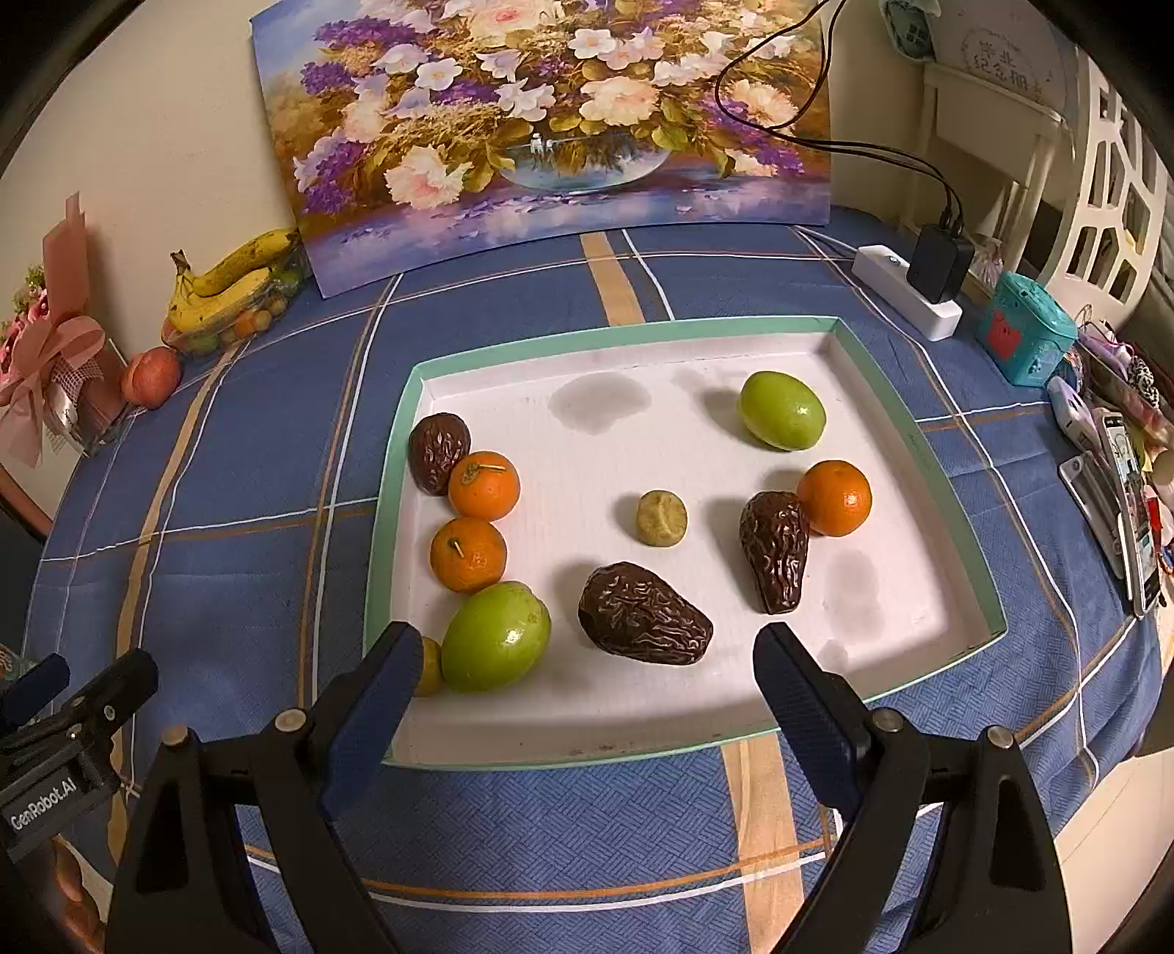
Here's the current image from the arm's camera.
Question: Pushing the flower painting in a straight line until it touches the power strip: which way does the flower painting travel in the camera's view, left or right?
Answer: Right.

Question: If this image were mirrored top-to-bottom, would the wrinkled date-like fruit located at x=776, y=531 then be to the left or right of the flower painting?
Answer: Right.

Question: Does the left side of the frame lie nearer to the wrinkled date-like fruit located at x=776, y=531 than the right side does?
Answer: No.

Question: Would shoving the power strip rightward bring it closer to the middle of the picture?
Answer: No.

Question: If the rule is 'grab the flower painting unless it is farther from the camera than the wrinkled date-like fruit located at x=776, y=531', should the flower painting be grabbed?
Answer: No.

